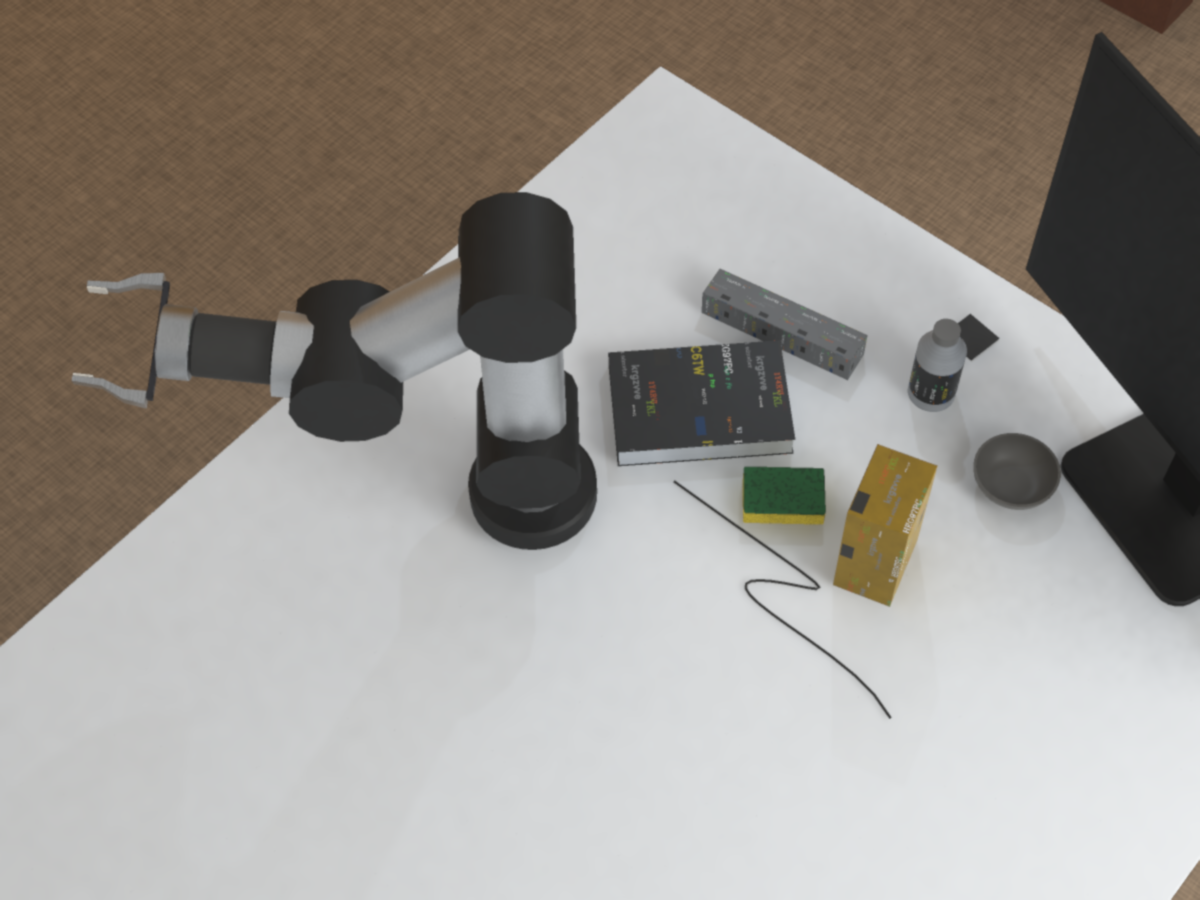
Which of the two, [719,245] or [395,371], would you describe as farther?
[719,245]

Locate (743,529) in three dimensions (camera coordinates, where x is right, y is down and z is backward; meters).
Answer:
(0.159, 0.088, -1.998)

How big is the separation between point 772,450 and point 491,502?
32.6 cm

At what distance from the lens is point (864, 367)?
6.932ft

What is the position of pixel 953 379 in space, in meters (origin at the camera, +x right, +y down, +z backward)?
(0.398, -0.079, -2.028)

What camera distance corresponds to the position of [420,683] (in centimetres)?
191.1

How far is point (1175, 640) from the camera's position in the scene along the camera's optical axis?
1.921 meters

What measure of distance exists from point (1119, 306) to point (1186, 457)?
177 mm

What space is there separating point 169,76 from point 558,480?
176.5cm

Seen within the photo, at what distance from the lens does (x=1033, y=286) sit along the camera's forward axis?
3026mm

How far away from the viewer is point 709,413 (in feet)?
6.715

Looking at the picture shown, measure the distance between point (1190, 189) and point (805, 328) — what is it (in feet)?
1.658

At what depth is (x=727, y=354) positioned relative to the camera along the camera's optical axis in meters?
2.089

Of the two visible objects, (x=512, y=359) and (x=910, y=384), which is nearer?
(x=512, y=359)

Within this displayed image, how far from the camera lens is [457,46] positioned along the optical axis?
3341 mm

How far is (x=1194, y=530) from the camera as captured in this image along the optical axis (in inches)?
77.91

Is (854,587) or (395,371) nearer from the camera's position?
(395,371)
